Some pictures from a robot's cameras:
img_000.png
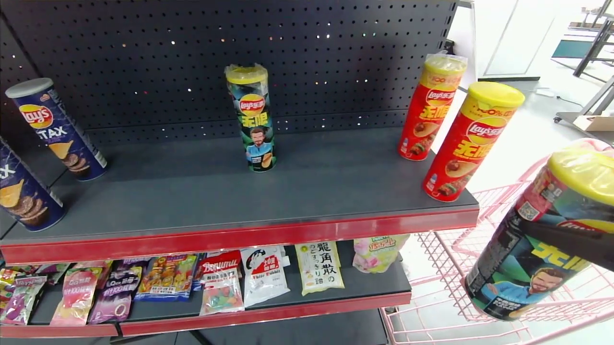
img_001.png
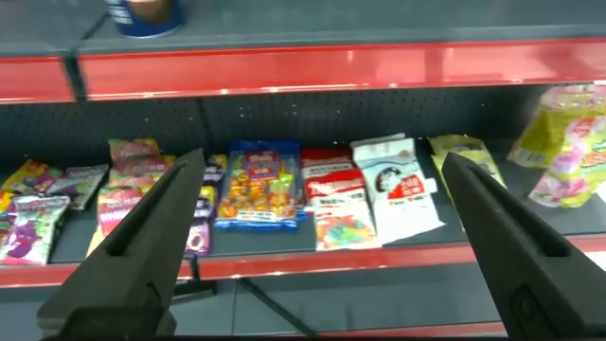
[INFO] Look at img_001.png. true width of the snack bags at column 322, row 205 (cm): 10.9
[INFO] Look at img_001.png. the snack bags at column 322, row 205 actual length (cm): 16.5
